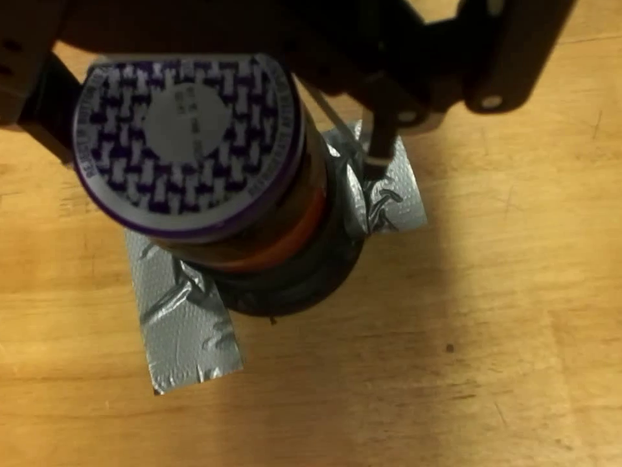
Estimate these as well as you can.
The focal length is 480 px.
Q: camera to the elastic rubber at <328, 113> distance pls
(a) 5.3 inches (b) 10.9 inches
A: b
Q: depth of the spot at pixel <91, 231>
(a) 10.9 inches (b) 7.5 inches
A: a
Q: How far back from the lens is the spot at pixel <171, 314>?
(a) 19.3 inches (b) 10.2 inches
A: b
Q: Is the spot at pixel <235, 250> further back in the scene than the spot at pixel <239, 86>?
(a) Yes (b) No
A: a
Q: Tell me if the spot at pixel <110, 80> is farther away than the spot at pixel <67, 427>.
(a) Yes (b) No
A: b
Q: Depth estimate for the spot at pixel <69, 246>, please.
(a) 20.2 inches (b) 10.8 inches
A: b
